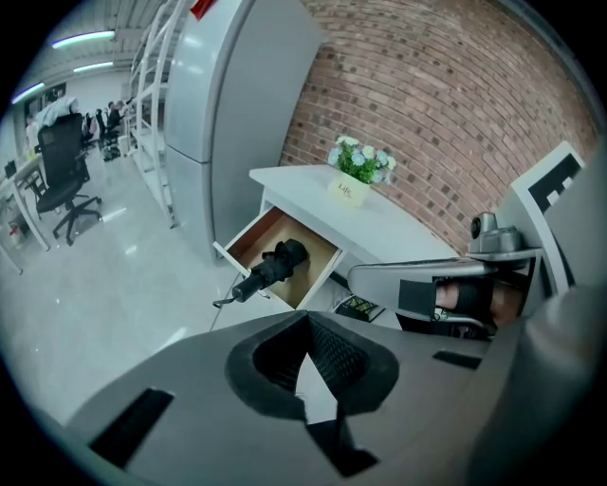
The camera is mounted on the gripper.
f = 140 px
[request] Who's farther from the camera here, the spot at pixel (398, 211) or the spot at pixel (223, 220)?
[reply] The spot at pixel (223, 220).
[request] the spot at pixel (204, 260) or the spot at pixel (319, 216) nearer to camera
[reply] The spot at pixel (319, 216).
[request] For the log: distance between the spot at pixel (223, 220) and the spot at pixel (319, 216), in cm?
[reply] 67.3 cm.
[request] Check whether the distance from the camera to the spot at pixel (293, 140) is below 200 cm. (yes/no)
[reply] Yes.
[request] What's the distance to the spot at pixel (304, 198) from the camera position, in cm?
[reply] 36.1 cm.
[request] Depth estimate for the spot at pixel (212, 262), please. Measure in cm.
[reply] 86.5 cm.
